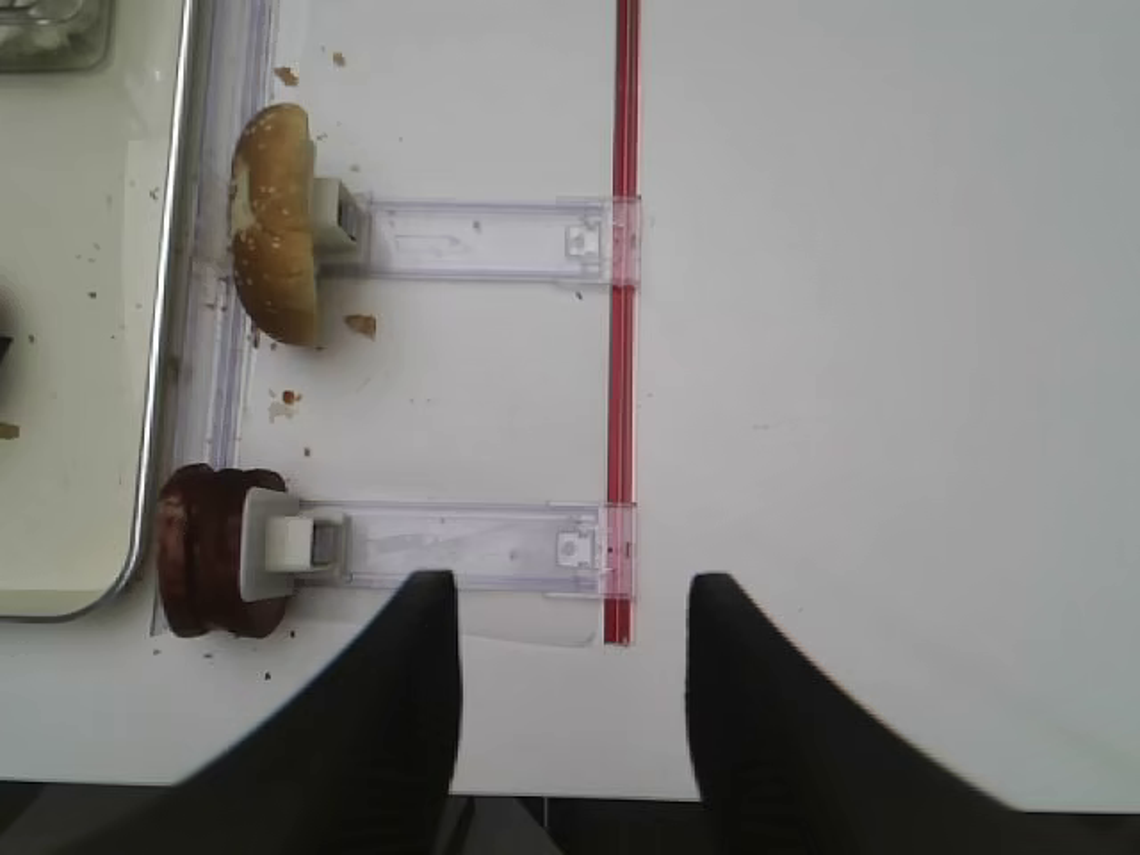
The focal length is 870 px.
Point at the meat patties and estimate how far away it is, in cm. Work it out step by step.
Location: (205, 553)
Endpoints: (219, 469), (221, 629)
Span in the image = sqrt((221 - 219)^2 + (629 - 469)^2) = 160 px
Actual span: about 5.6 cm
Distance from the camera = focal length * actual span / span in the image = 870 * 5.6 / 160 = 30.4 cm
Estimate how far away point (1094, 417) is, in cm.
36.3
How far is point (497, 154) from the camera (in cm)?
38.1
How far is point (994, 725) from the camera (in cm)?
34.3
